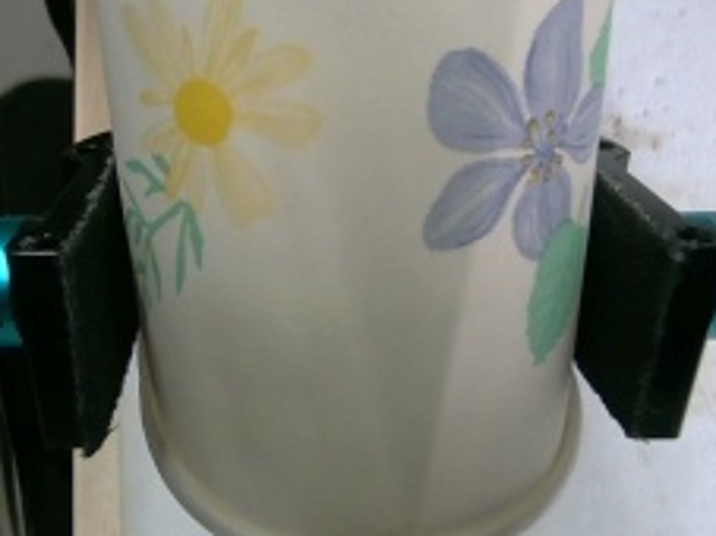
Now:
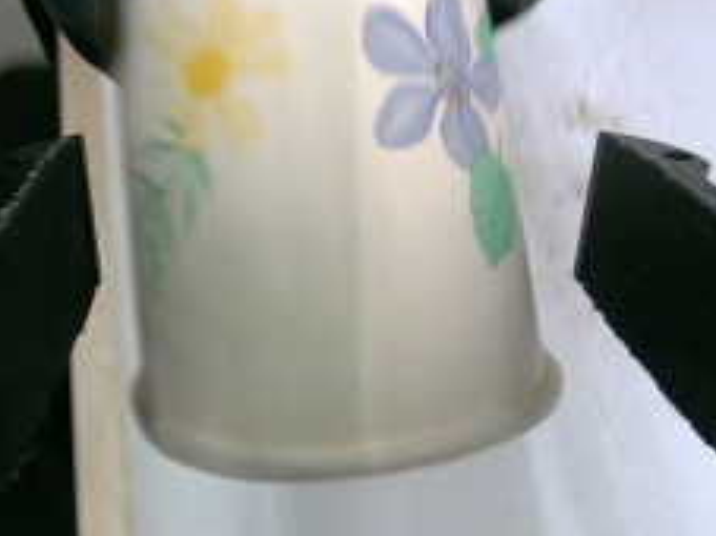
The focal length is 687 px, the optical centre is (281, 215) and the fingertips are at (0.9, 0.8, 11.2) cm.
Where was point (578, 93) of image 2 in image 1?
[614, 110]
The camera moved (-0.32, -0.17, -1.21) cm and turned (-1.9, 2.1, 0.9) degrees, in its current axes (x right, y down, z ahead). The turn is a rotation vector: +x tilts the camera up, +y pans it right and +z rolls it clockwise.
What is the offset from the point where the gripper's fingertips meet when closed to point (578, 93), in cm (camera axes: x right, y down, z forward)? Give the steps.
Same point in image 1: (614, 110)
Lens distortion: small
Corrected for the turn = (614, 110) rotated by (1.9, -2.1, -0.9) degrees = (583, 84)
Parallax in y = 84 - 93 = -9 px, too small to triangulate
Estimated depth ≈ 25.3 cm
Right of the camera = (x - centre x) * depth / focal length = (578 - 281) * 25.3 / 687 = 10.9 cm
Down from the camera = (y - centre y) * depth / focal length = (93 - 215) * 25.3 / 687 = -4.5 cm
Offset = (right, down, depth) - fingertips = (10.9, -4.5, 25.3) - (0.9, 0.8, 11.2) = (10.0, -5.3, 14.1) cm
Would the fingertips close on that exact spot? no
